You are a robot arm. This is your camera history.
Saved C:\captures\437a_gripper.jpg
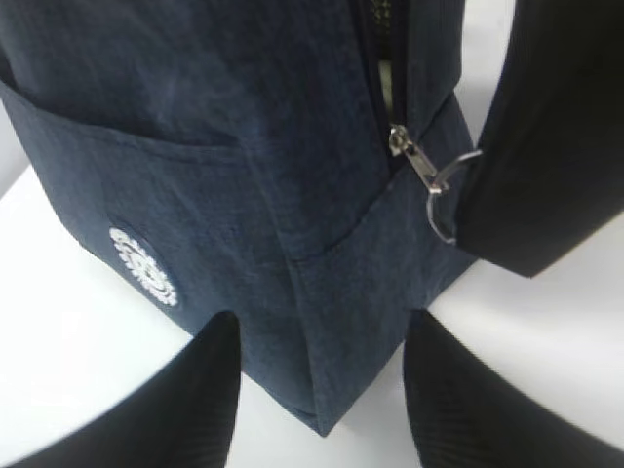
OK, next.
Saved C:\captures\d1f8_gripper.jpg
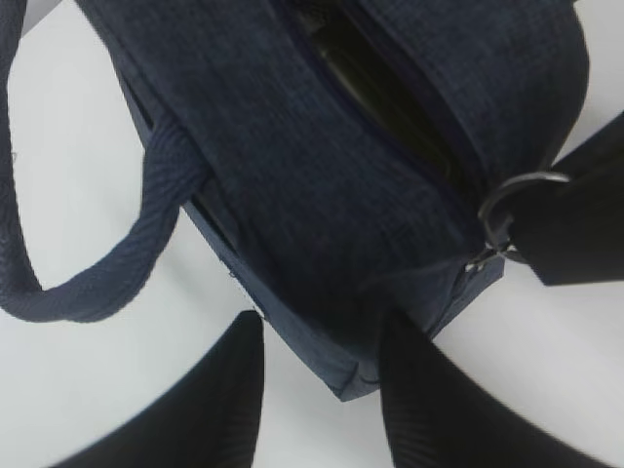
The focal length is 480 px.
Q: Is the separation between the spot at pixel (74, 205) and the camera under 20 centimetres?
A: nope
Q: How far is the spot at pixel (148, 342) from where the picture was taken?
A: roughly 29.1 centimetres
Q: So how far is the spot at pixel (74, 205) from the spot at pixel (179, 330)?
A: roughly 12.2 centimetres
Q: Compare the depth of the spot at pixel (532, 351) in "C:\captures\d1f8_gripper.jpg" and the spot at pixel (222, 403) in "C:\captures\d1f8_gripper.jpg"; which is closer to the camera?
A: the spot at pixel (222, 403) in "C:\captures\d1f8_gripper.jpg"
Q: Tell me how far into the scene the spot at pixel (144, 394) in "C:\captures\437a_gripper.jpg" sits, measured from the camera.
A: roughly 8.0 centimetres
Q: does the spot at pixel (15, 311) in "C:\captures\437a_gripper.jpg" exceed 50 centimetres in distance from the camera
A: nope
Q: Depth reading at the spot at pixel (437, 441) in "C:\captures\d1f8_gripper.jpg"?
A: roughly 7.4 centimetres
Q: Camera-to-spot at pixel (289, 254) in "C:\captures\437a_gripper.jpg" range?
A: roughly 13.0 centimetres
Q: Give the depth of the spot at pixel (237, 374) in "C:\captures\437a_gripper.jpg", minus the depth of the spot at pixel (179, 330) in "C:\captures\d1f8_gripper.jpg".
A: -17.6 centimetres
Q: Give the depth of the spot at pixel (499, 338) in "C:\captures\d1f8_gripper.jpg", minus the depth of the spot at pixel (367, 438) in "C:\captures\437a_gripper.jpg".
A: 7.7 centimetres
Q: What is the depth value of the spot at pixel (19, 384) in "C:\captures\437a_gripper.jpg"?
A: roughly 25.7 centimetres
